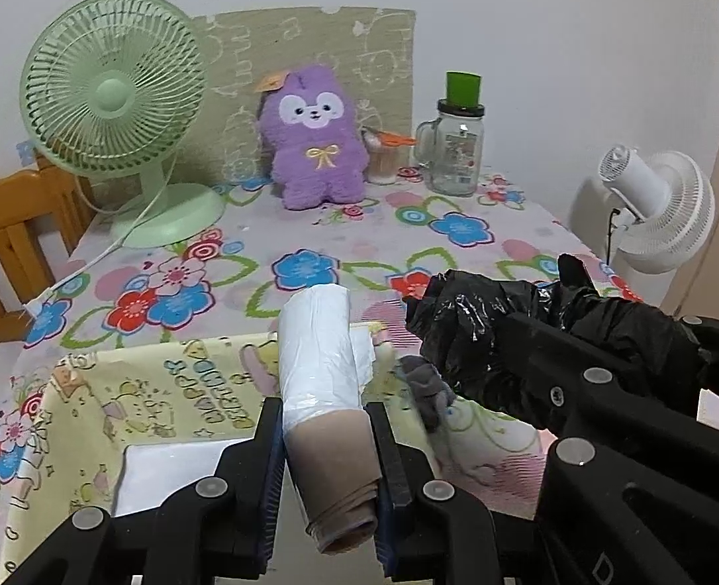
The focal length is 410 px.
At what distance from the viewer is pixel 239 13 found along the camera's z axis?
19.39 inches

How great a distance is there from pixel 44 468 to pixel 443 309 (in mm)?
203

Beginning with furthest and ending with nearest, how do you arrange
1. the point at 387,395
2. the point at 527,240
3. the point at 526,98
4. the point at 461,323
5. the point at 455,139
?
the point at 526,98
the point at 455,139
the point at 527,240
the point at 387,395
the point at 461,323

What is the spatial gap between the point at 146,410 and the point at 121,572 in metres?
0.189

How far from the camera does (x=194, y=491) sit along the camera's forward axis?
2.85 inches

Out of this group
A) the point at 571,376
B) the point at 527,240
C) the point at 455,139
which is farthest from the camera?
the point at 455,139

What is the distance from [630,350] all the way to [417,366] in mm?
205

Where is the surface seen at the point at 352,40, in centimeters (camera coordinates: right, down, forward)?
(-0.2, -40.4, 56.5)

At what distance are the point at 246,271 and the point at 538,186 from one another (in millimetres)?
685

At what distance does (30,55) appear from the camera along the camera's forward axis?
26.3 cm

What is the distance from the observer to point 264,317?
38.0 centimetres

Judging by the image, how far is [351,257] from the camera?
46.6cm

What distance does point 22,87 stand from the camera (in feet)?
0.918

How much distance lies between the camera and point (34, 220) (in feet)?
1.806

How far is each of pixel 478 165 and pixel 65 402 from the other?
0.599 m

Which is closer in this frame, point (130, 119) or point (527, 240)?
point (130, 119)

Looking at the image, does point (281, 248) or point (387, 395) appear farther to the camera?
point (281, 248)

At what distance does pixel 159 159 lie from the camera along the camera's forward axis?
16.70 inches

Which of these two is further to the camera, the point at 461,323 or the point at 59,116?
the point at 59,116

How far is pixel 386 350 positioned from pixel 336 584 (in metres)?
0.141

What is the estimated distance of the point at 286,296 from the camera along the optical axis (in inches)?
15.95

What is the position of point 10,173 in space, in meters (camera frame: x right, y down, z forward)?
(-0.596, -0.216, 0.490)

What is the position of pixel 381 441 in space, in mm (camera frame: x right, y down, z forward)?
(6, 38, 99)
